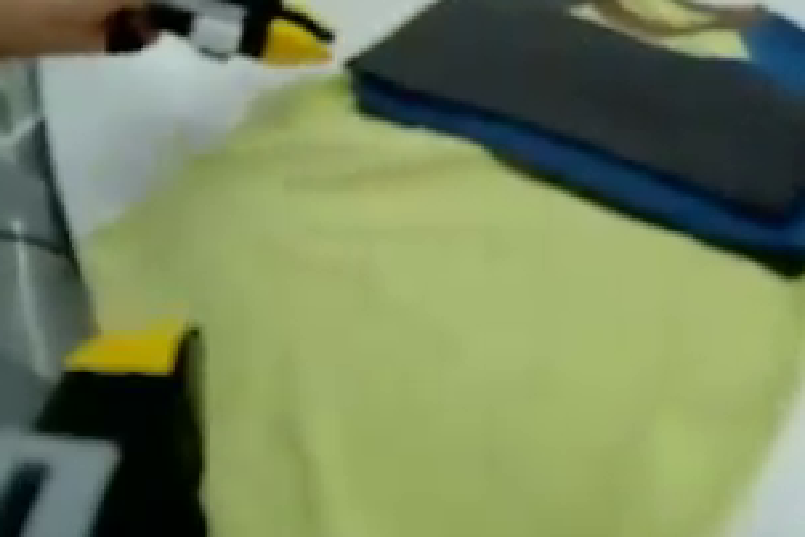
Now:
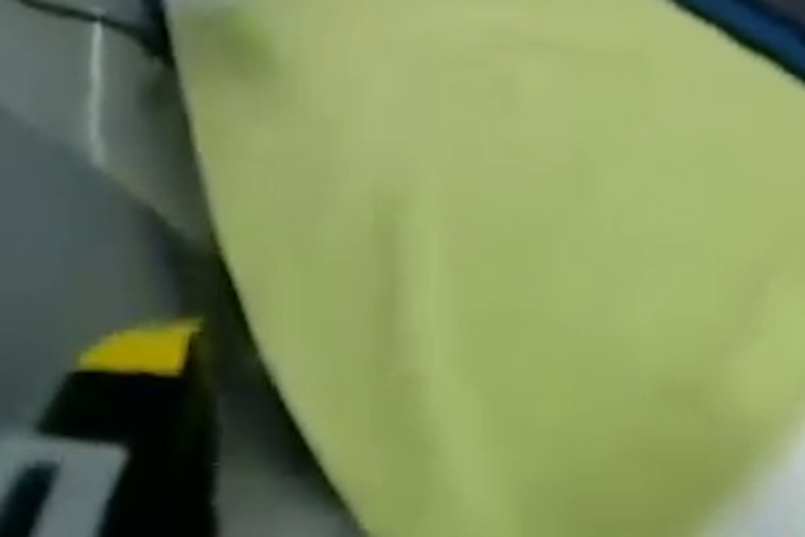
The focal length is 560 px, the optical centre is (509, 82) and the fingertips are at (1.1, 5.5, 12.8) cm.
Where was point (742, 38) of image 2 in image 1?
[596, 193]
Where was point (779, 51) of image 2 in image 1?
[635, 199]
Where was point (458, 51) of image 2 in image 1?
[322, 253]
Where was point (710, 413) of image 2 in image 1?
out of view
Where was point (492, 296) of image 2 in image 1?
[388, 478]
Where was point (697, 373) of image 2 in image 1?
[592, 528]
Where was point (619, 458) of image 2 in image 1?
out of view
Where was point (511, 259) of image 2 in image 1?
[400, 445]
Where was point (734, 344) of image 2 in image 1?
[625, 501]
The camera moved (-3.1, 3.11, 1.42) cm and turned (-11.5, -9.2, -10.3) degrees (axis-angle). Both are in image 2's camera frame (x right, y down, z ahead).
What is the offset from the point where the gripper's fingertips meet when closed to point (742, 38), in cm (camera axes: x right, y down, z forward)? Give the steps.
Same point in image 1: (596, 193)
Lens distortion: too large to triangulate
Depth by eye ≈ 24.4 cm
Right of the camera ≈ 10.8 cm
Down from the camera ≈ -2.0 cm
From the fingertips = (right, down, depth) − fingertips = (10.8, -2.0, 24.4) − (1.1, 5.5, 12.8) = (9.7, -7.5, 11.6) cm
Between the fingers? no
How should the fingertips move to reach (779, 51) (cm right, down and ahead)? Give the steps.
Same point in image 1: (635, 199)
Lens distortion: too large to triangulate
Depth by eye ≈ 23.3 cm
Right of the camera ≈ 12.3 cm
Down from the camera ≈ -1.4 cm
From the fingertips = (right, down, depth) − fingertips = (12.3, -1.4, 23.3) − (1.1, 5.5, 12.8) = (11.2, -6.9, 10.5) cm
Between the fingers? no
